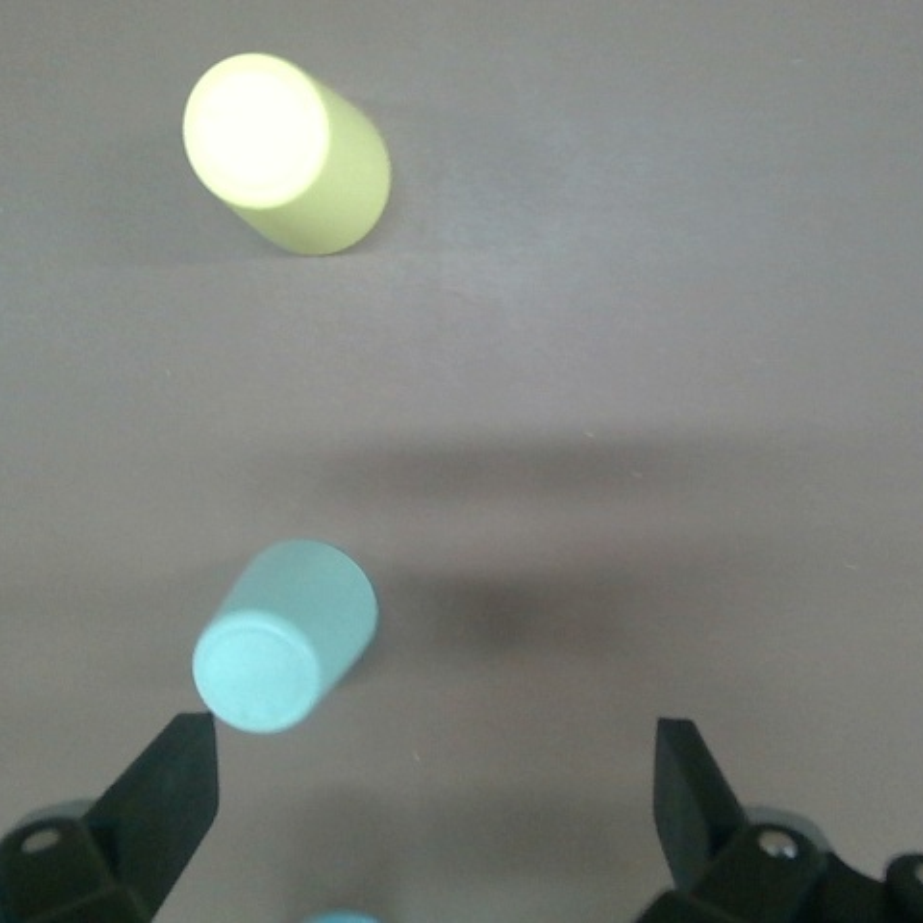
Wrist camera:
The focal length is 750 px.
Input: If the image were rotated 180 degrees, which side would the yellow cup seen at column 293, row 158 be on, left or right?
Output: right
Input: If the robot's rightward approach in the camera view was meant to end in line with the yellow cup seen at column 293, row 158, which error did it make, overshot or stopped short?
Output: overshot
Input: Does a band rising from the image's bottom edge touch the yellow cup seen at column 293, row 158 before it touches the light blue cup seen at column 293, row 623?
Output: no
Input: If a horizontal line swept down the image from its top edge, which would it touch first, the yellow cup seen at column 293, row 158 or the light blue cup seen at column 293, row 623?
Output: the yellow cup
